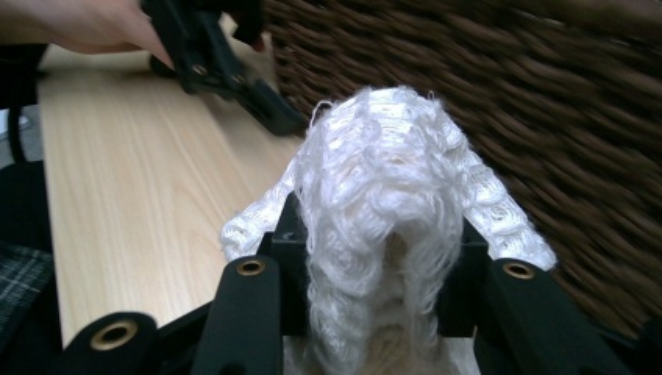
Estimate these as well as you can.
Compute the depth of pixel [278, 336] in camera coordinates.
51mm
Depth estimate for the fluffy white mound at [383, 180], please.
69mm
Along the camera's viewing axis, how much farther is pixel [32, 46] than pixel [473, 319]?
204mm
depth of pixel [149, 255]
177mm
